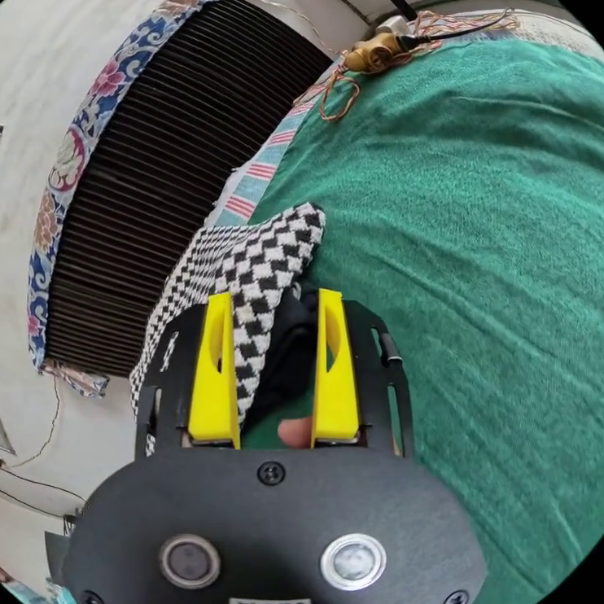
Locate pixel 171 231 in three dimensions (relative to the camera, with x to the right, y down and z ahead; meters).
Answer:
(-0.378, -0.208, 0.582)

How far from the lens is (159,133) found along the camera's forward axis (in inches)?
16.71

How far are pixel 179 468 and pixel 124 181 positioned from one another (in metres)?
0.684

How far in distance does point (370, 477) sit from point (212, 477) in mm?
38

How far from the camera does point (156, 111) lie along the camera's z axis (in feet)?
1.271

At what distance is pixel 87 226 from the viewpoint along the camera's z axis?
0.427 meters

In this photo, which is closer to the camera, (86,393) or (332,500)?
(332,500)

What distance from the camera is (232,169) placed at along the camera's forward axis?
1.935 ft

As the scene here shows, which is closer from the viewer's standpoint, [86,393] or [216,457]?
[216,457]

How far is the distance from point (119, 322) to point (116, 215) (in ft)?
1.140

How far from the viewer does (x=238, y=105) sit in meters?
0.490

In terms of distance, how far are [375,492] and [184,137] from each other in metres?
0.722

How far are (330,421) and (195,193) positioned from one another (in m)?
0.686

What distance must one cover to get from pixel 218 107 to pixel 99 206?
42.2 centimetres

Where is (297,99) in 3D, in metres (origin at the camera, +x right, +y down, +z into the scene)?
(0.002, -0.599, 0.527)

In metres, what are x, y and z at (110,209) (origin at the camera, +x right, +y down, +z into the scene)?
(-0.507, -0.251, 0.448)

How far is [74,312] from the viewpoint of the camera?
1.618 ft

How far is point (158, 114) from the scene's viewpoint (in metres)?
0.394

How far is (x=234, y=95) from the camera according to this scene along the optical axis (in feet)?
1.533

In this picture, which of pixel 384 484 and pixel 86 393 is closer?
pixel 384 484

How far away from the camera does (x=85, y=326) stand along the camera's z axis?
20.84 inches
